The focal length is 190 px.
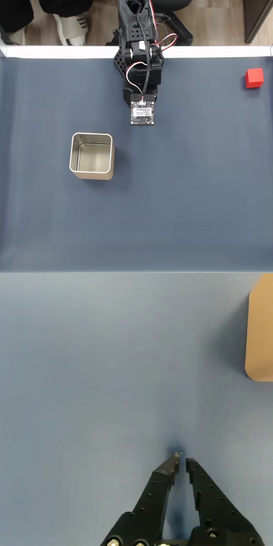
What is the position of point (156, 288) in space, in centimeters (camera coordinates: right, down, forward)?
(1.8, -10.3, 16.4)

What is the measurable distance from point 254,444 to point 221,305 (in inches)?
4.87

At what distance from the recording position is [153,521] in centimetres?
8.6

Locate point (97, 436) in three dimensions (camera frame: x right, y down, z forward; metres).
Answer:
(-0.033, 0.025, 0.172)

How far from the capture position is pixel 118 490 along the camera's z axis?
16.9cm

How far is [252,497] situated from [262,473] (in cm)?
2.3

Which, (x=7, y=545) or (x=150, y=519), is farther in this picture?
(x=7, y=545)

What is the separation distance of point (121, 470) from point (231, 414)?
0.354ft

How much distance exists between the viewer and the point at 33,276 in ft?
0.608

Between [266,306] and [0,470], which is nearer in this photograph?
[266,306]

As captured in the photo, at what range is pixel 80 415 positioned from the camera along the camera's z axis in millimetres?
175

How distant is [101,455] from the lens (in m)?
0.171

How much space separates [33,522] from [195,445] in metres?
0.160

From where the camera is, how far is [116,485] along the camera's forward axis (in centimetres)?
16.9

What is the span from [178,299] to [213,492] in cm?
15.4

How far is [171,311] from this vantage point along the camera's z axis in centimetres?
16.1

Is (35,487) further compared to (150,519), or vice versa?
(35,487)

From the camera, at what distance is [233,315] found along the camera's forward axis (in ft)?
0.497

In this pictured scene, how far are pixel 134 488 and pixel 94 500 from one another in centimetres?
3.6

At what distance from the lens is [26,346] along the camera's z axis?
185 mm

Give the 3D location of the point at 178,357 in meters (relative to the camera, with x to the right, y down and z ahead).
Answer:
(0.036, -0.045, 0.160)
